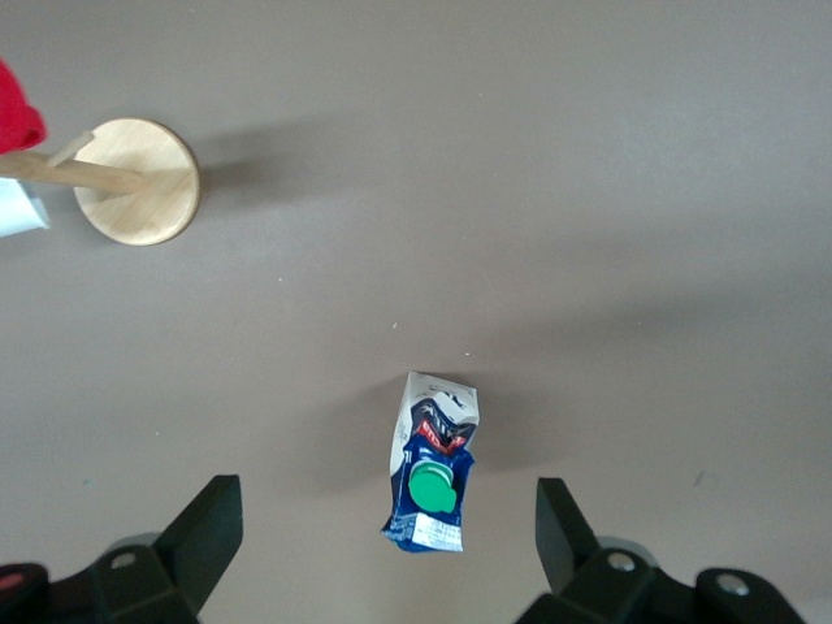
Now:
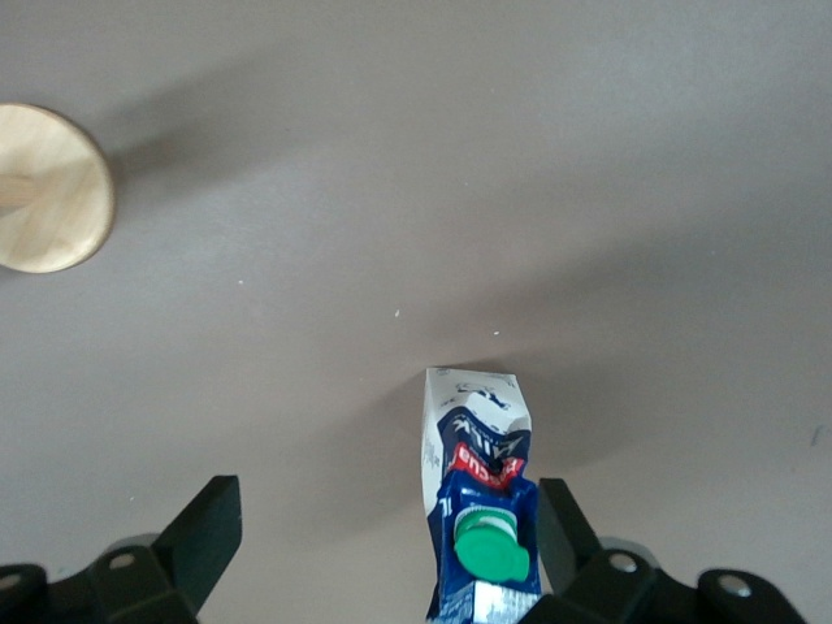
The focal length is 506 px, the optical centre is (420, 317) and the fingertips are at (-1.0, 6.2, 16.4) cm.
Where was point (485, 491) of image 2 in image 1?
[435, 452]
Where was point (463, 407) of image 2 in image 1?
[431, 399]
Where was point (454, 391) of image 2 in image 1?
[427, 389]
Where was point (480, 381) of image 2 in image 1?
[447, 386]
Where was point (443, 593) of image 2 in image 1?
[396, 514]
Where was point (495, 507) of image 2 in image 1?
[440, 463]
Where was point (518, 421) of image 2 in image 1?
[469, 418]
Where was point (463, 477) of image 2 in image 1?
[422, 440]
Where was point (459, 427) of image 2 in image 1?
[426, 410]
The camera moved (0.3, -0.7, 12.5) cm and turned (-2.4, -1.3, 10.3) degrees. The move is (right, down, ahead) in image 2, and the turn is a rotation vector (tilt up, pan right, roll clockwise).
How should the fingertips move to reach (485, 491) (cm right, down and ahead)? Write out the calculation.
Match in image 1: (435, 452)
Lens distortion: small
Corrected for the turn = (435, 452) rotated by (2.4, 1.3, -10.3) degrees = (468, 424)
Parallax in y = 424 - 491 = -67 px
Pixels from centre = 424 - 317 = 107 px
Depth = (focal length · move down - pixels from centre · move ahead) / parallax = (506 · (-0.7) - 107 · 12.5) / (-67) = (-354.2 - 1337.5) / (-67) = -1691.7 / (-67) = 25.2 cm
Right of the camera = (x - centre x) · depth / focal length = (485 - 420) · 25.2 / 506 = 3.2 cm
Down from the camera = (y - centre y) · depth / focal length = (491 - 317) · 25.2 / 506 = 8.7 cm
Offset = (right, down, depth) - fingertips = (3.2, 8.7, 25.2) - (-1.0, 6.2, 16.4) = (4.2, 2.5, 8.8) cm
Between the fingers? no
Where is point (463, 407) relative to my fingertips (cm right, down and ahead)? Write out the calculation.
Match in image 1: (431, 399)
Lens distortion: small
Corrected for the turn = (431, 399) rotated by (2.4, 1.3, -10.3) degrees = (455, 373)
Parallax in y = 373 - 407 = -34 px
Pixels from centre = 373 - 317 = 56 px
Depth = (focal length · move down - pixels from centre · move ahead) / parallax = (506 · (-0.7) - 56 · 12.5) / (-34) = (-354.2 - 700) / (-34) = -1054.2 / (-34) = 31.0 cm
Right of the camera = (x - centre x) · depth / focal length = (463 - 420) · 31.0 / 506 = 2.6 cm
Down from the camera = (y - centre y) · depth / focal length = (407 - 317) · 31.0 / 506 = 5.5 cm
Offset = (right, down, depth) - fingertips = (2.6, 5.5, 31.0) - (-1.0, 6.2, 16.4) = (3.6, -0.7, 14.6) cm
Between the fingers? no
